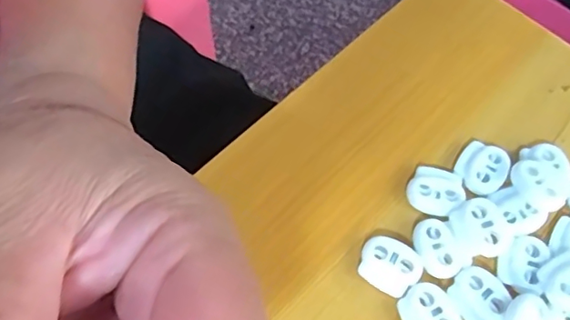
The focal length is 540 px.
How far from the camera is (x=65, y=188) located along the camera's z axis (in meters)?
0.116

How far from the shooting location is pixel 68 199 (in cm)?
11.5

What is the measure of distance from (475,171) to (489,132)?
22mm

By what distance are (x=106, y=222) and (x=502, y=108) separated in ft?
0.581

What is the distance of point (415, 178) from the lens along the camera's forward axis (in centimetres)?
21.1

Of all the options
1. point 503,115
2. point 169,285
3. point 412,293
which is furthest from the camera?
point 503,115

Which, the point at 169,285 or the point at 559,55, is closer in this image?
the point at 169,285

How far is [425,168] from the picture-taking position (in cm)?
21.4

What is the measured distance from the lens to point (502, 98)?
23.2 cm

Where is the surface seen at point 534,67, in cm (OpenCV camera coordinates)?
(11.0, -4.1, 24.0)

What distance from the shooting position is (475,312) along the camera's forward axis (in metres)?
0.189

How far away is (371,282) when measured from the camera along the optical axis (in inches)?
7.69

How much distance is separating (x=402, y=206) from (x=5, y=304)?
149 mm

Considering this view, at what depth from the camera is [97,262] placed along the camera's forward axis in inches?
4.41

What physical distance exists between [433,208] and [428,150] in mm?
27

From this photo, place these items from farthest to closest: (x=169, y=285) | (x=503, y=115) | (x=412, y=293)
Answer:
(x=503, y=115)
(x=412, y=293)
(x=169, y=285)

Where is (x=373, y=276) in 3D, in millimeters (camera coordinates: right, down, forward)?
(32, 42, 195)

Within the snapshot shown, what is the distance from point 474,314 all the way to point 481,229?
3.0 cm

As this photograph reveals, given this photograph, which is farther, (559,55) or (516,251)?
(559,55)

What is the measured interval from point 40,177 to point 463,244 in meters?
0.146

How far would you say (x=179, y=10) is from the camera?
36.3 cm

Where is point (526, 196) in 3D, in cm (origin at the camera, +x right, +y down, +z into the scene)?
(9.1, 1.4, 20.5)

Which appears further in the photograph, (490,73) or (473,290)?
(490,73)
